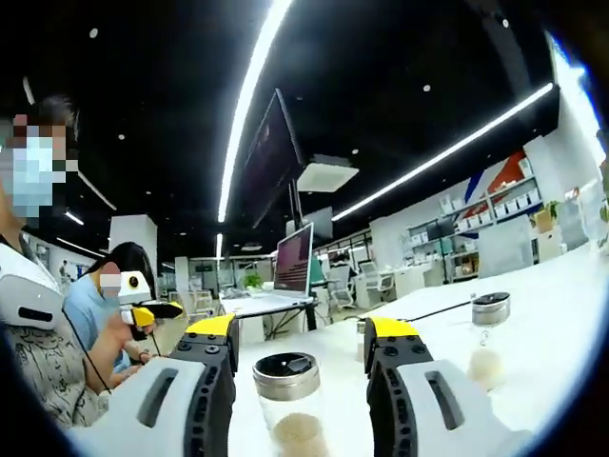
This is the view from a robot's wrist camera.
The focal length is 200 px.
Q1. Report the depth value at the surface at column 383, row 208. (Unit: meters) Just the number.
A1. 5.21

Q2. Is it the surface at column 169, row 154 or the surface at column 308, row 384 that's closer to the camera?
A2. surface at column 308, row 384

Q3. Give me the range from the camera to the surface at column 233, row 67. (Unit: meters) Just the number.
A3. 1.49

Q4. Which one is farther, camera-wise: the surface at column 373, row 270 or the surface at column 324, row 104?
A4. surface at column 373, row 270

